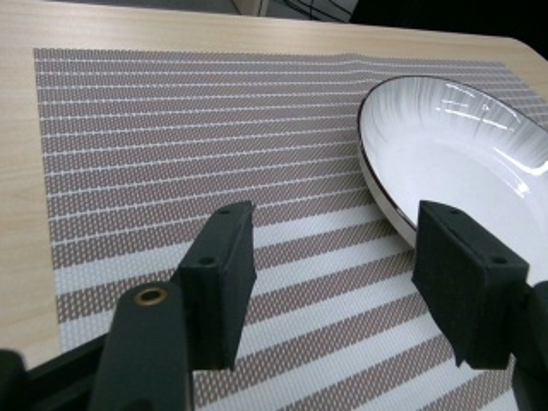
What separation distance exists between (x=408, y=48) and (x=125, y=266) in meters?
0.335

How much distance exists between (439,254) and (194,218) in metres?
0.125

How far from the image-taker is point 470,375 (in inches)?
6.50

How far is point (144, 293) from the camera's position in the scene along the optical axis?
0.232ft

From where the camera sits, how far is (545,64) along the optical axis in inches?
17.24

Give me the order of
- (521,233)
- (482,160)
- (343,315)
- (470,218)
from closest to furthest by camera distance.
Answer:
(470,218)
(343,315)
(521,233)
(482,160)

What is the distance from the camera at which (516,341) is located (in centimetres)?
6.8

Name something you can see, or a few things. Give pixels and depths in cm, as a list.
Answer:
- striped placemat (201,129): 22.3 cm

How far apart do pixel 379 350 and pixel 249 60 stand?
0.218 meters

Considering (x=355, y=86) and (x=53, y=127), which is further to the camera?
(x=355, y=86)

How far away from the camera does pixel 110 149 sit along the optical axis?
19.8 cm

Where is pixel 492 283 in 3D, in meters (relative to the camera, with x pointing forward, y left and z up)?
(0.068, -0.042, -0.015)

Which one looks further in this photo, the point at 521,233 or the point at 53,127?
the point at 521,233

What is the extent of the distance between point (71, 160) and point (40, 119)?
0.033 meters

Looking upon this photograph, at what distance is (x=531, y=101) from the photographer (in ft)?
1.186

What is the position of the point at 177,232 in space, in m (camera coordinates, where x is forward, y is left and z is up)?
(0.178, 0.045, -0.012)

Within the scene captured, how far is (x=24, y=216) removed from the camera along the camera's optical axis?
6.54 inches

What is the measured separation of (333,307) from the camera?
17.2cm
